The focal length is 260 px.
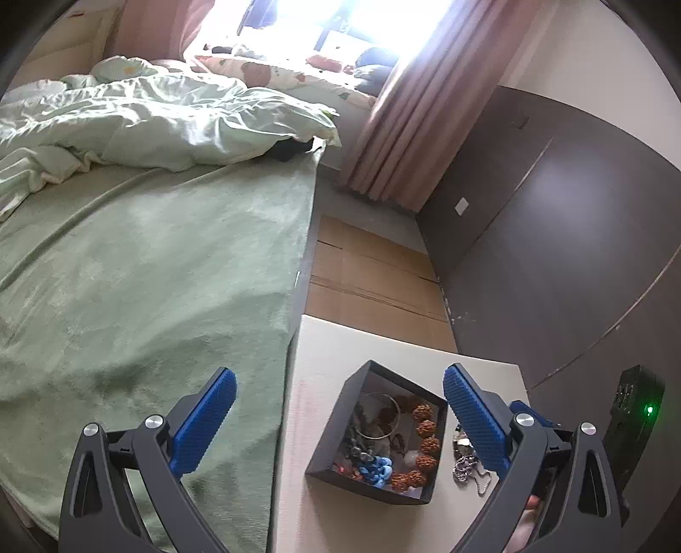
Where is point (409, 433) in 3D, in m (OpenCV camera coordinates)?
(0.073, 0.149, 0.239)

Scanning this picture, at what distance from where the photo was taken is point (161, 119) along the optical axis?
34.6 centimetres

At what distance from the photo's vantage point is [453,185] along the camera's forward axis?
1.40 metres

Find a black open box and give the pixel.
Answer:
(375, 434)

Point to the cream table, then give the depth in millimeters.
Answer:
[477,370], 380 millimeters

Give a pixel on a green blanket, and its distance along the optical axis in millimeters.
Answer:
(149,289), 245 millimeters

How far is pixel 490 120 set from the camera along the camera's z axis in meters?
1.10

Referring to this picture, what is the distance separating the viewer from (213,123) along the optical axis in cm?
43.7

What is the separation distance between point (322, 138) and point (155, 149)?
19.08 inches

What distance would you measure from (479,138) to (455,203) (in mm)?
458

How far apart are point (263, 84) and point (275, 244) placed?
1434 millimetres

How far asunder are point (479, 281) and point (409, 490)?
1.06m

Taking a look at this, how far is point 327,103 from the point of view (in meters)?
1.26

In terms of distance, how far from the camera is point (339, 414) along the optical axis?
225 mm

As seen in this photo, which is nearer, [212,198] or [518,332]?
[212,198]

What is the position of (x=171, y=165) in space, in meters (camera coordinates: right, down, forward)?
(-0.332, -0.249, 0.394)

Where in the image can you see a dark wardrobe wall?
(575,238)

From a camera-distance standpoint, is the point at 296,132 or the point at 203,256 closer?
the point at 203,256

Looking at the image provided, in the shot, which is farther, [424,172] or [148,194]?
[424,172]

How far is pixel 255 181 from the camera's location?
1.588 ft

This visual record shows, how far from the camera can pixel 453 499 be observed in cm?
21.9
